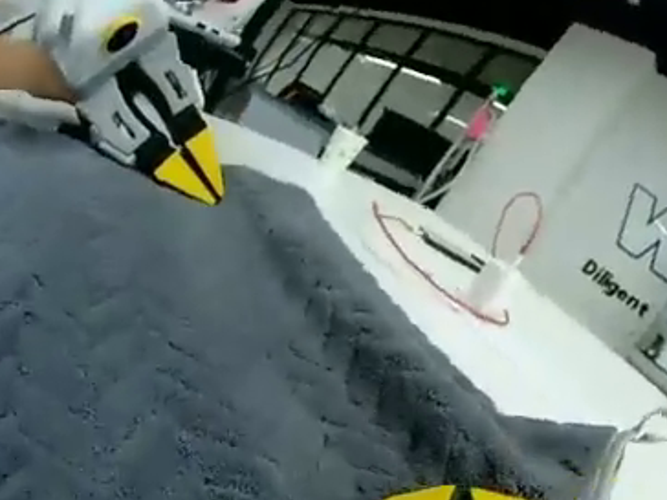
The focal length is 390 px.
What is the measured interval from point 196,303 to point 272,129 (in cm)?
263.6

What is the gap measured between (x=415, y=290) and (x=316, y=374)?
216 millimetres

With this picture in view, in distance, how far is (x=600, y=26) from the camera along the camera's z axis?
82.16 inches

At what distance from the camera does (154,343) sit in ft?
0.412

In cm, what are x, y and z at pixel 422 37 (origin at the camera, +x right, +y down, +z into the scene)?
(85.3, -257.5, 407.0)

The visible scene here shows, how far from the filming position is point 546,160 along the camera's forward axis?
2.286 m

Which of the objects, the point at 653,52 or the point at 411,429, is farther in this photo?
the point at 653,52

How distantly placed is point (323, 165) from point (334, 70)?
4.793m

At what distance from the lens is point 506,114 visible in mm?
2516

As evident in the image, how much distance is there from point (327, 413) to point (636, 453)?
31.9cm

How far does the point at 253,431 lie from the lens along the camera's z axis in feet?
0.371

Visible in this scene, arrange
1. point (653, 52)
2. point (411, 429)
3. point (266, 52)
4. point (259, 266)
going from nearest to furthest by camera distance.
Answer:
point (411, 429) → point (259, 266) → point (653, 52) → point (266, 52)

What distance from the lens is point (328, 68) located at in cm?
505.3

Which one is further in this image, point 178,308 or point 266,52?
point 266,52

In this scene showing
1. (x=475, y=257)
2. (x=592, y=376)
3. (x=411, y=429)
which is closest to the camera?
(x=411, y=429)

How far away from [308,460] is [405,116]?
13.921ft

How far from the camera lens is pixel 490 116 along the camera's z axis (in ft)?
8.260

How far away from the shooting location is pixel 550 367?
34.1cm

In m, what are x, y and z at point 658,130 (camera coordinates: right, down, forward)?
(2.081, -0.942, 1.860)

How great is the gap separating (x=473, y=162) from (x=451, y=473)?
2.783 metres

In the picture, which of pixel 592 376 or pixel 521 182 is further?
pixel 521 182

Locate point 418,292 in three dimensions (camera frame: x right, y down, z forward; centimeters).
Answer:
(7.9, 3.9, 35.2)

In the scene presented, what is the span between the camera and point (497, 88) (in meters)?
3.289
